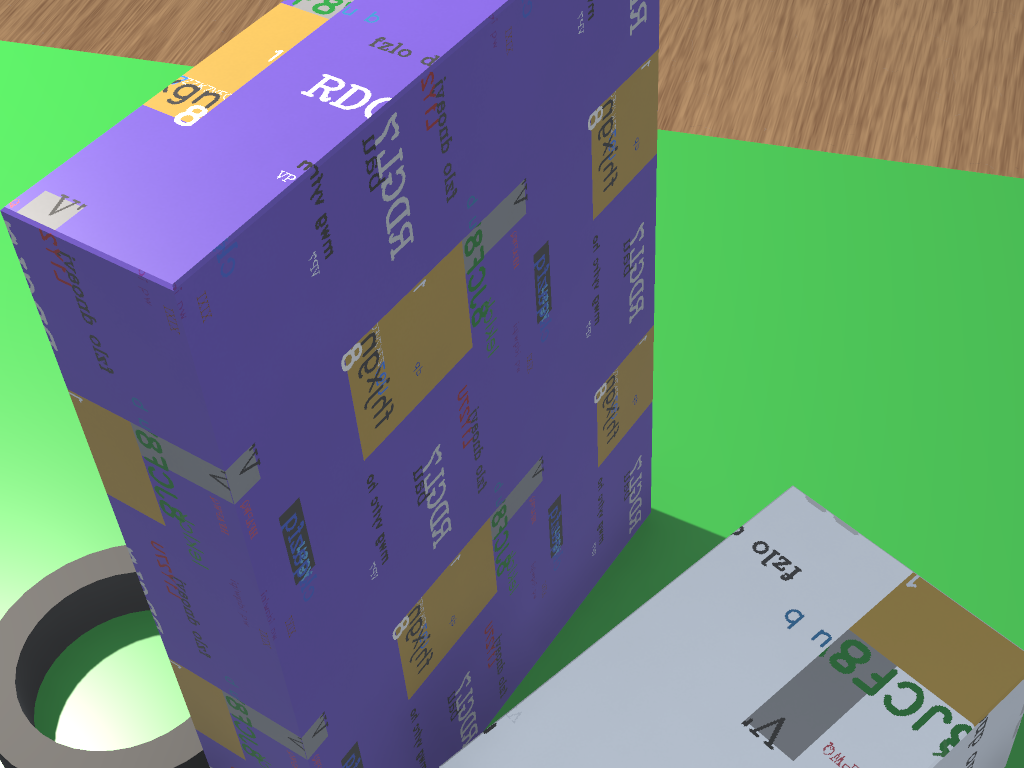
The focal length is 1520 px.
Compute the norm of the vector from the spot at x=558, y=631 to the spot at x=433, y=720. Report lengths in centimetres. 8.3 centimetres
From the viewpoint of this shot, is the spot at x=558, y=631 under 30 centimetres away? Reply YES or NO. NO
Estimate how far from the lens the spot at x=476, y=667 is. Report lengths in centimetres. 51.2 centimetres
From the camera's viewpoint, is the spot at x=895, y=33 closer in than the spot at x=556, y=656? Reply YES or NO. NO
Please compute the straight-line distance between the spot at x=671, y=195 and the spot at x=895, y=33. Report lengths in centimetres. 141.5 centimetres
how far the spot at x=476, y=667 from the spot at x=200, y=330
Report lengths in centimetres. 22.9 centimetres
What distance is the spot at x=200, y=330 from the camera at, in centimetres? 31.6 centimetres
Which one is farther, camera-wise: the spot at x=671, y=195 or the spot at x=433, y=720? The spot at x=671, y=195
